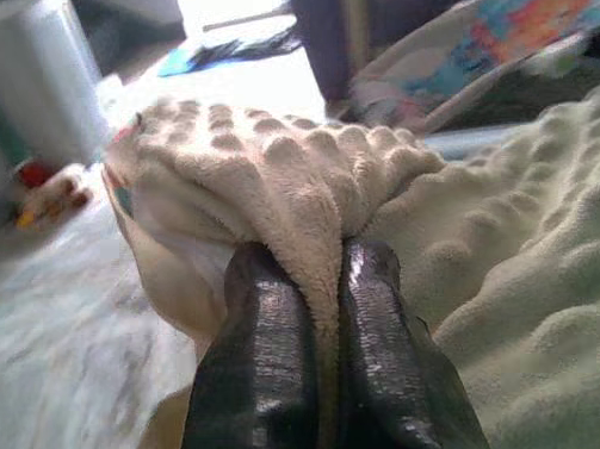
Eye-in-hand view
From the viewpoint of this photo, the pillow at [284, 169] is 4 inches away.
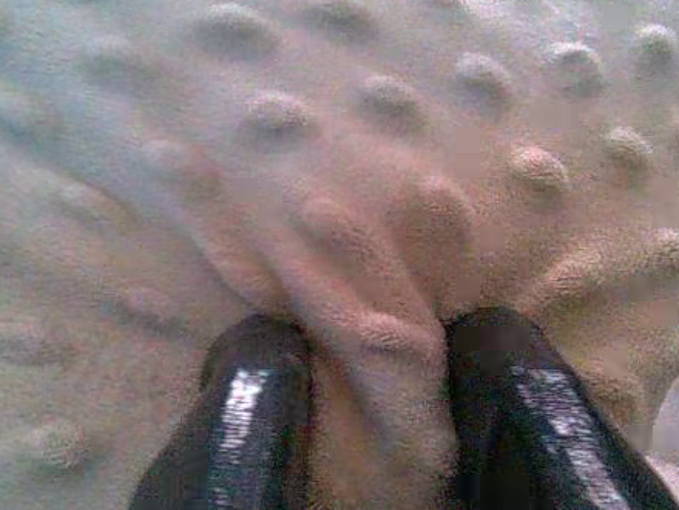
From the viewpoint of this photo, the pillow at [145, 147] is 4 inches away.
